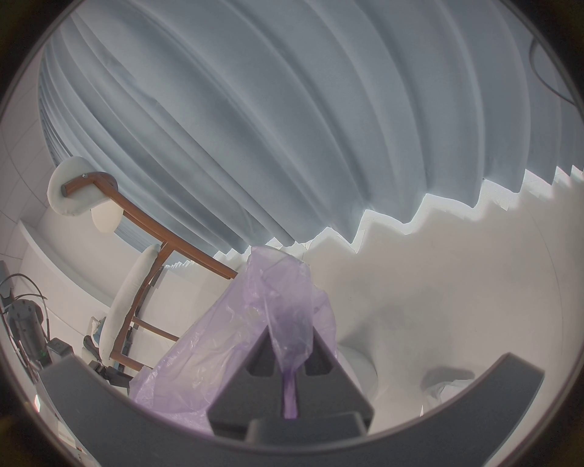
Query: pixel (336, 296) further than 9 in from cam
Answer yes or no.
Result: yes
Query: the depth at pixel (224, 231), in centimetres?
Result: approx. 70.3 cm
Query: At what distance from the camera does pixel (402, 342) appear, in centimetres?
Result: approx. 25.5 cm
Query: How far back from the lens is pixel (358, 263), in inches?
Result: approx. 17.1 in
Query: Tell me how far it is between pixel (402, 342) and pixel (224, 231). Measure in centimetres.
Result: approx. 75.6 cm
